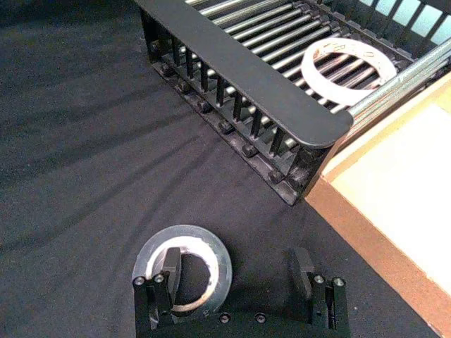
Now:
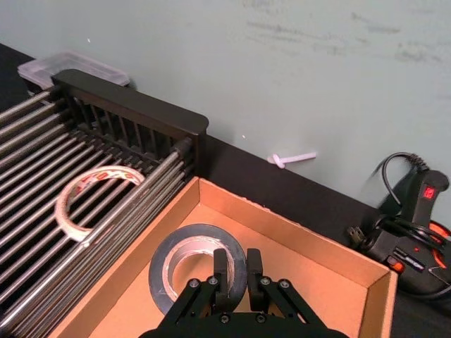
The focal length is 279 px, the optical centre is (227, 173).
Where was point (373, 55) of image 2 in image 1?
out of view
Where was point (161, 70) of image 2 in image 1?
out of view
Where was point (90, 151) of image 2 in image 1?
[316, 25]
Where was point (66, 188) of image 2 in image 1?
[310, 47]
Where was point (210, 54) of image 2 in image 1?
out of view
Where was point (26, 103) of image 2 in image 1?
out of view
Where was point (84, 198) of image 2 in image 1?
[317, 64]
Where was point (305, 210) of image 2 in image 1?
out of view
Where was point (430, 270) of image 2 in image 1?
out of view
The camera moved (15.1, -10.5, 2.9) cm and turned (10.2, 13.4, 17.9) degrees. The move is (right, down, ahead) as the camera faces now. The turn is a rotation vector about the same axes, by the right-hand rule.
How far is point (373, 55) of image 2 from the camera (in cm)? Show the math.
Same point in image 1: out of view, so can't triangulate
Depth by eye ≈ 23.6 cm
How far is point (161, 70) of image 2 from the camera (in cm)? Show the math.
Same point in image 1: out of view, so can't triangulate
Depth by eye ≈ 39.5 cm
